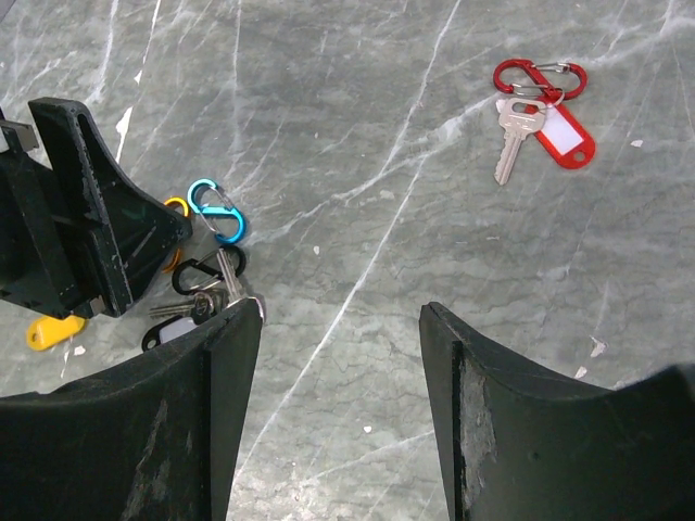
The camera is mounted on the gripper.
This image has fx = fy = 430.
Starting at the yellow key tag seen at (x=47, y=331) in the picture, which direction, left or right, leads horizontally to the red carabiner seen at (x=551, y=92)?

Right

Once the picture is given a quarter turn to the left, is the yellow key tag seen at (x=47, y=331) positioned lower or higher than the red carabiner seen at (x=551, y=92)?

Lower

